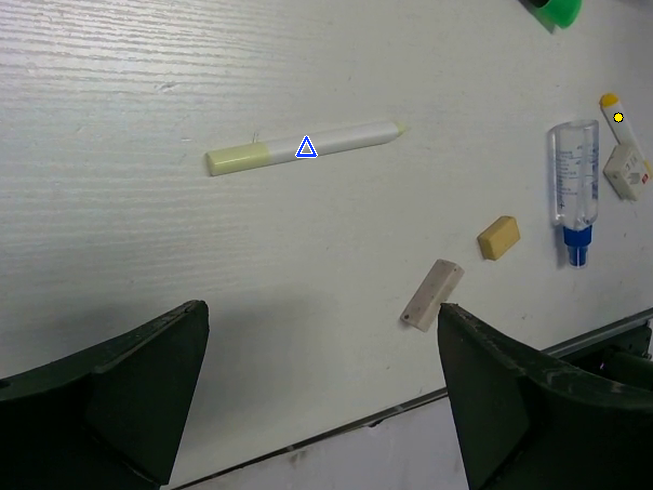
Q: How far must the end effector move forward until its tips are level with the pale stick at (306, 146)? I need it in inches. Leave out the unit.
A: 4.9
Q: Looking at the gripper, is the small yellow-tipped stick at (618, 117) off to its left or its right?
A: right
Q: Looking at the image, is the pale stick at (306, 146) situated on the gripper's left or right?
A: left
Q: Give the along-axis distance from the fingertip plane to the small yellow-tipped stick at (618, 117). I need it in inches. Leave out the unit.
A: 10.6
